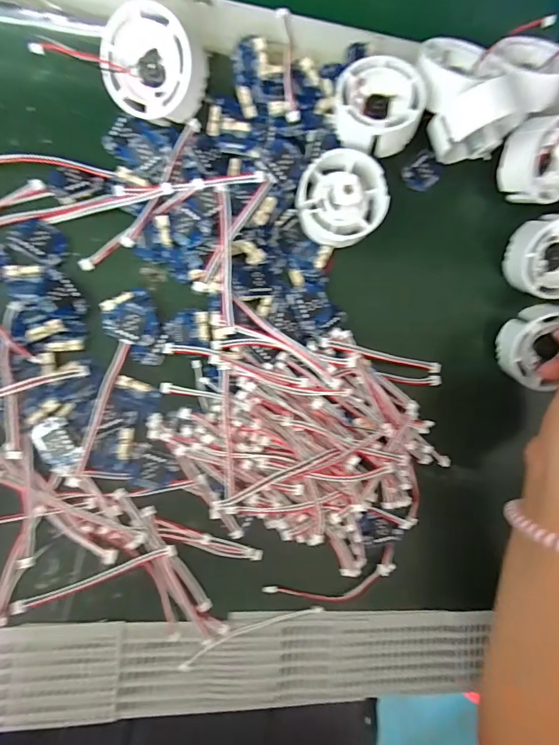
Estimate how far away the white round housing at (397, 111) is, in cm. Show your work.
Opposite edges: (379, 55), (379, 159)
Real size ≈ 6.5 cm
Size in pixels = 159 - 55 = 104 px
Focal length ≈ 410 px
Depth = focal length * real size / size in pixels = 410 * 6.5 / 104 = 25.6 cm
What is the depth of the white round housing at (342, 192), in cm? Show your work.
Opposite edges: (340, 148), (340, 248)
Real size ≈ 6.3 cm
Size in pixels = 248 - 148 = 100 px
Depth = focal length * real size / size in pixels = 410 * 6.3 / 100 = 25.8 cm
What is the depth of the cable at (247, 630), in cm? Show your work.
Opposite edges: (177, 669), (320, 606)
Real size ≈ 9.5 cm
Size in pixels = sqrt((320 - 177)^2 + (669 - 606)^2) = 156 px
Depth = focal length * real size / size in pixels = 410 * 9.5 / 156 = 25.0 cm
